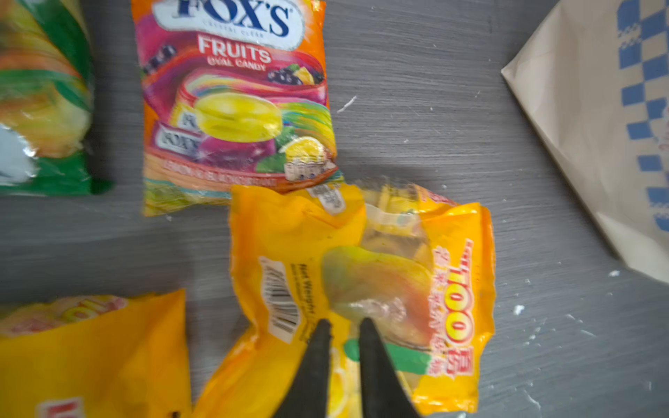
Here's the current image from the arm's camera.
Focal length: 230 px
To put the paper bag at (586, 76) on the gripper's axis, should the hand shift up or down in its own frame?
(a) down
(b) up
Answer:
b
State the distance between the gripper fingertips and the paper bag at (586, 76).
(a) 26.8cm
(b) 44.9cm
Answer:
a
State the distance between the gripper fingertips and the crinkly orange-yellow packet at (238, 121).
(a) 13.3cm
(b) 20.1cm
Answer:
a
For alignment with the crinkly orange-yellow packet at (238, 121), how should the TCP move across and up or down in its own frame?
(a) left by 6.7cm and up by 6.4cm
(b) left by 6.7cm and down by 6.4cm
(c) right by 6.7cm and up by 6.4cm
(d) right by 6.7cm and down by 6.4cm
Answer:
a
